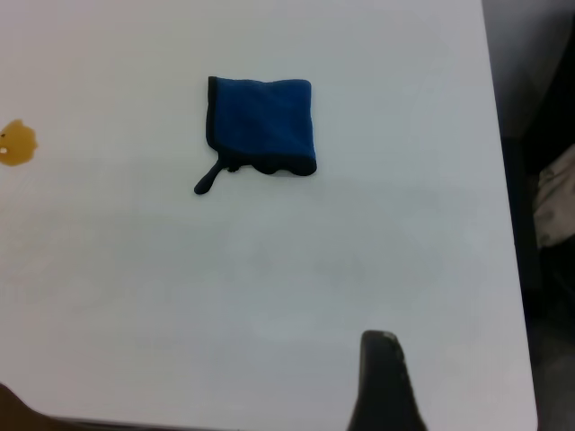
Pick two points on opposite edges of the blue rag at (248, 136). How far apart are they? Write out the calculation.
Physical span ≈ 11.0 cm
Endpoints: (207, 135), (312, 139)
Span in the image = √((312 − 207)² + (139 − 135)²) = 105 px
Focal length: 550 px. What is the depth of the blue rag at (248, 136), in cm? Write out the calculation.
Depth = focal length × physical span ÷ span in the image = 550 × 11.0 ÷ 105 = 57.6 cm
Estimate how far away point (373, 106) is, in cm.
60.1
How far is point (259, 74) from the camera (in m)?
0.614
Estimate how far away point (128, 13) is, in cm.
64.8
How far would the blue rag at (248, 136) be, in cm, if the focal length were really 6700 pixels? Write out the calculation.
Depth = focal length × physical span ÷ span in the image = 6700 × 11.0 ÷ 105 = 701.9 cm
